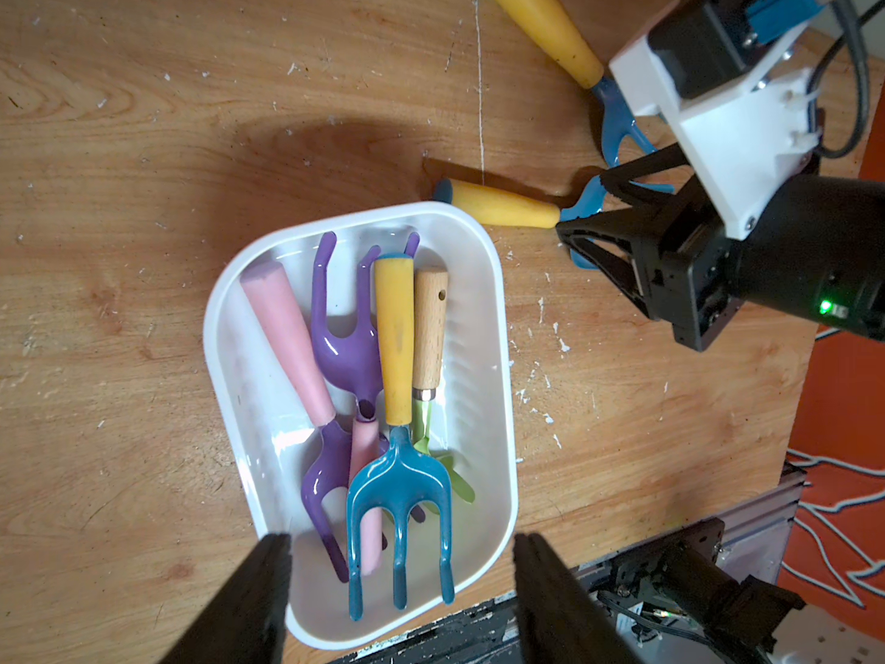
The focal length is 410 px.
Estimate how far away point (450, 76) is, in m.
0.270
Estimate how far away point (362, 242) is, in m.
0.264
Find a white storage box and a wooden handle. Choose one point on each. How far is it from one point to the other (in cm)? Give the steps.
White storage box: pixel (266, 419), depth ~ 26.8 cm
Wooden handle: pixel (428, 278), depth ~ 26.9 cm
Difference in the image plane ~ 13.8 cm
Depth difference = 26.9 - 26.8 = 0.1 cm
Total distance = sqrt(difference in the image plane**2 + depth difference**2) = sqrt(13.8**2 + 0.1**2) = 13.8 cm
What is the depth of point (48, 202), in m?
0.203
